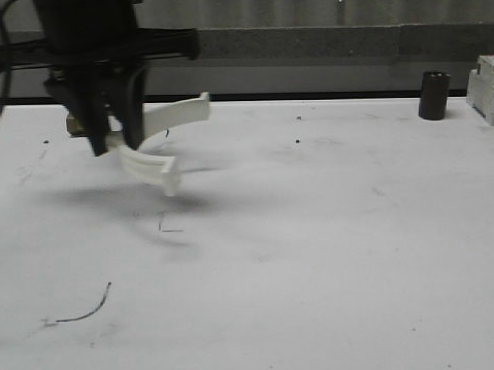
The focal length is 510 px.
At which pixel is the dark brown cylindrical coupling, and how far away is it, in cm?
(434, 96), 57.7 cm
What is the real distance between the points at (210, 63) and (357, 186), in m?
0.280
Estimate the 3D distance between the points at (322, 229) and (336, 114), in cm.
24.2
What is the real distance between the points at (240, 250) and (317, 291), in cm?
6.9
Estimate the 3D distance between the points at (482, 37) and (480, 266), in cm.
36.1
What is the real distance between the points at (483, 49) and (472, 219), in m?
0.298
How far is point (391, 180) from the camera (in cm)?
46.9
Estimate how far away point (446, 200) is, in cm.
43.9
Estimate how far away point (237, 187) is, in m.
0.465
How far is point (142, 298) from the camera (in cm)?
33.5
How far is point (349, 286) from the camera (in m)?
0.343
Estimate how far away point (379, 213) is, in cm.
42.0
